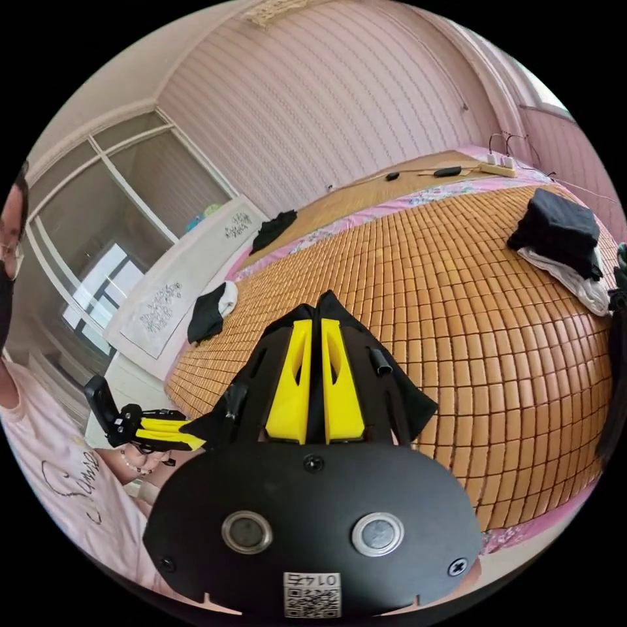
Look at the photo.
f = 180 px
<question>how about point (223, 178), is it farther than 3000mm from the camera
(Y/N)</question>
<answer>N.</answer>
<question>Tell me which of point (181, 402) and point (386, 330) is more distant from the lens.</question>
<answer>Point (181, 402).</answer>
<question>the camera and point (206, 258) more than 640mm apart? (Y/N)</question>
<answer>Y.</answer>
